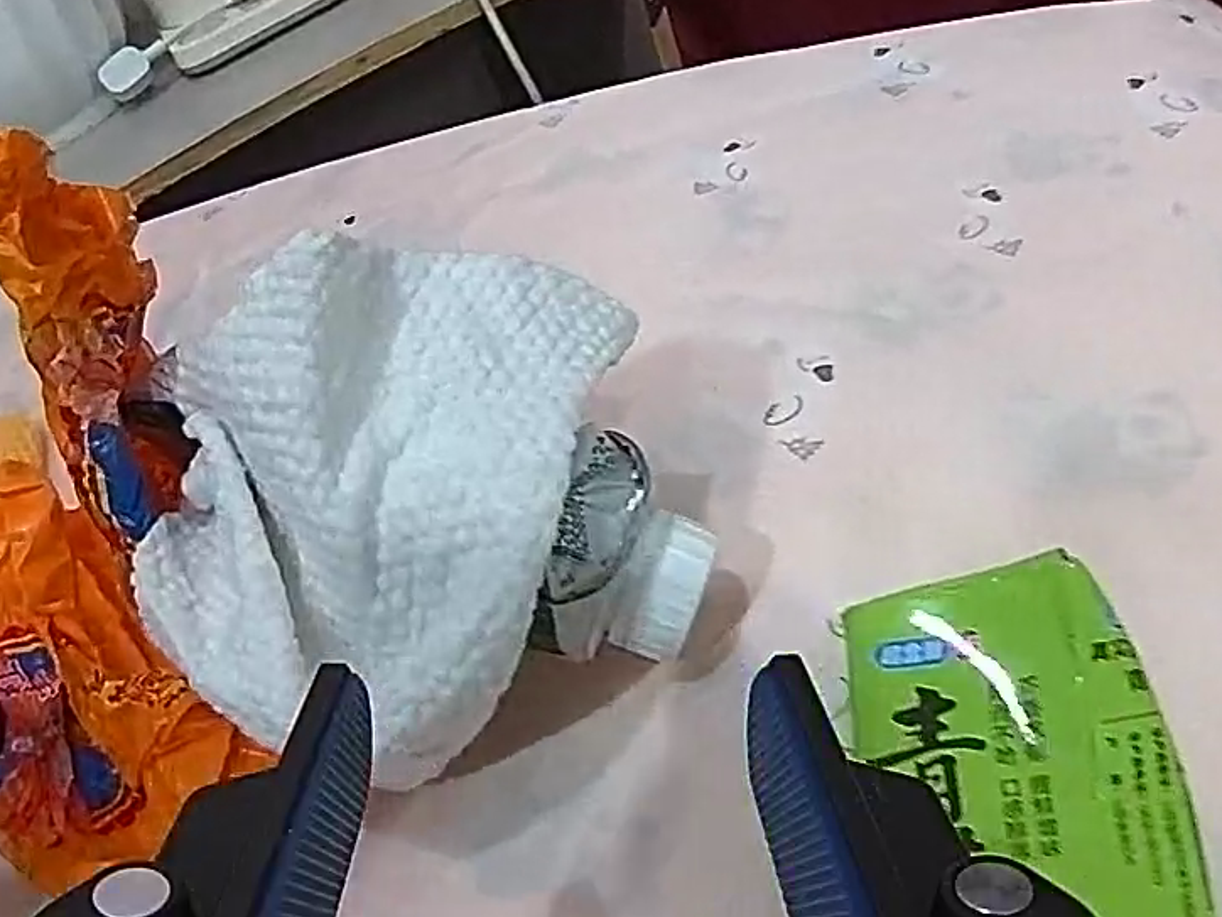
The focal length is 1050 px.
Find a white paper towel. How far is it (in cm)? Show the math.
Position in the image: (385, 466)
Edge pixels: (263, 739), (438, 251)
Apparent size = √((438 - 263)² + (739 - 251)²) = 518 px
Real size ≈ 9.0 cm
Depth = focal length × real size / apparent size = 1050 × 9.0 / 518 = 18.2 cm
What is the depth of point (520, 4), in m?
0.634
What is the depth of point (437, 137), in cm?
40.8
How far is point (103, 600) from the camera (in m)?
0.249
